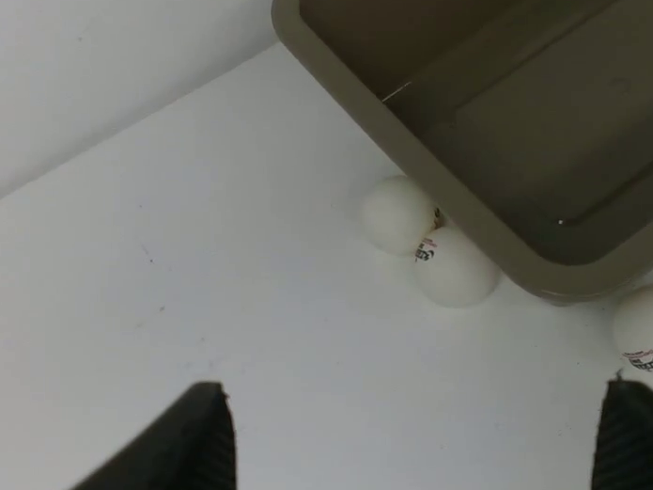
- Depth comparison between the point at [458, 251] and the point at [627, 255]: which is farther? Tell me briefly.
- The point at [458, 251] is the more distant one.
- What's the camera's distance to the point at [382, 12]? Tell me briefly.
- It's about 43.9 cm away.
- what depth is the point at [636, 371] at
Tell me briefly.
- It's roughly 38.9 cm from the lens.
